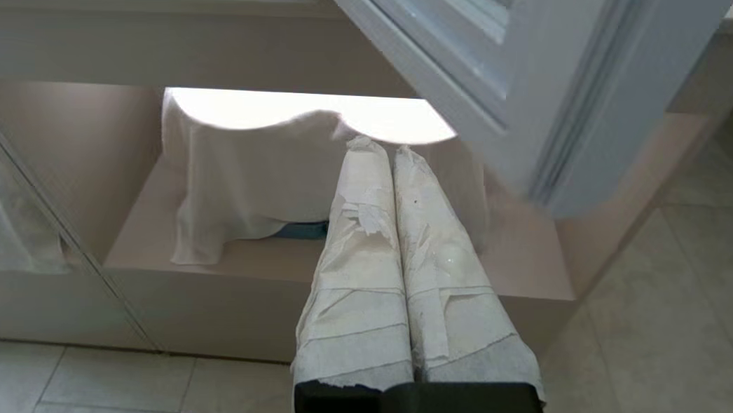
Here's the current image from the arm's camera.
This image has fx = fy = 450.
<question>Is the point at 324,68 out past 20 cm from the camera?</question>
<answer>Yes.</answer>
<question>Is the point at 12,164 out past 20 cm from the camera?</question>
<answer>Yes.</answer>
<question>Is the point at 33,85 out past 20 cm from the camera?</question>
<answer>Yes.</answer>
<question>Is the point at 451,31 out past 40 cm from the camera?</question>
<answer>No.</answer>
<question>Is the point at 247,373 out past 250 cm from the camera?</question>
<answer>No.</answer>
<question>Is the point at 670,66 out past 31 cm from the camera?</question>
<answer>No.</answer>
